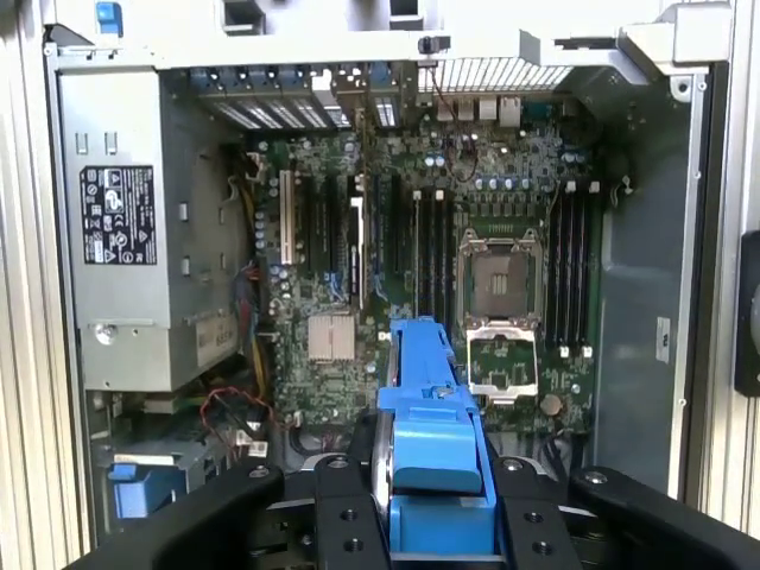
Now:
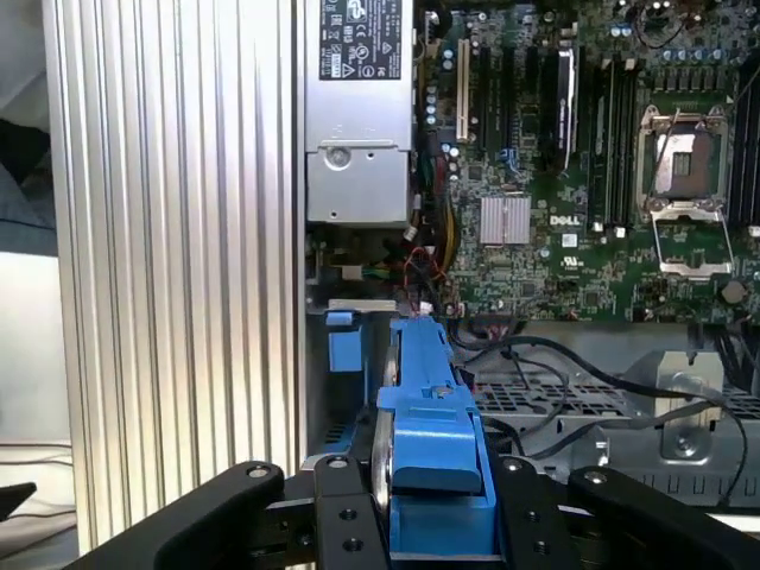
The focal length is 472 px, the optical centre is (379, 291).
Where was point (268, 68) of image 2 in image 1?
hidden
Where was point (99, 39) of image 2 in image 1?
out of view
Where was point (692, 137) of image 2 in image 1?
[508, 259]
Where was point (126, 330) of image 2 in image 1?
out of view
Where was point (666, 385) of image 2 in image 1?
hidden
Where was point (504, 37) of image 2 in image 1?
[328, 163]
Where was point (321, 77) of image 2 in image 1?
[86, 262]
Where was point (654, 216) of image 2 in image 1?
[470, 336]
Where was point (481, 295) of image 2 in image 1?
[317, 404]
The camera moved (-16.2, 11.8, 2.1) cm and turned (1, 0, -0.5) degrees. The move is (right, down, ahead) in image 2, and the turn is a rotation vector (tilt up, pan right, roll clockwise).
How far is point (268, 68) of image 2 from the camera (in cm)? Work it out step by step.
Same point in image 1: hidden, so can't triangulate
Depth ≈ 46.5 cm
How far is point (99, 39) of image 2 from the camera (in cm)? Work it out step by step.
Same point in image 1: out of view, so can't triangulate
Depth ≈ 47.2 cm
